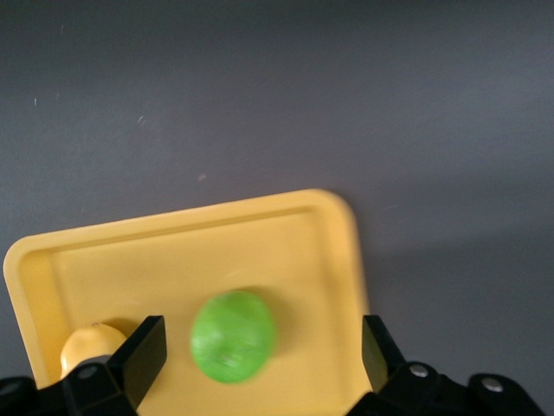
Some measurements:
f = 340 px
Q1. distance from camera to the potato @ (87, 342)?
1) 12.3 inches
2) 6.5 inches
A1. 1) 12.3 inches

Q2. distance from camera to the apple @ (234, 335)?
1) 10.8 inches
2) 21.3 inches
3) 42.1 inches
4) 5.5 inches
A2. 1) 10.8 inches

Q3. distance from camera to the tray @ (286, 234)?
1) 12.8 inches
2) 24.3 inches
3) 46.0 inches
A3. 1) 12.8 inches

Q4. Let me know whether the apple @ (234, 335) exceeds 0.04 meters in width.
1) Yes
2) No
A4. 1) Yes

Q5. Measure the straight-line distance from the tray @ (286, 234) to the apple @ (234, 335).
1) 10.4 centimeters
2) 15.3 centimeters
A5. 1) 10.4 centimeters

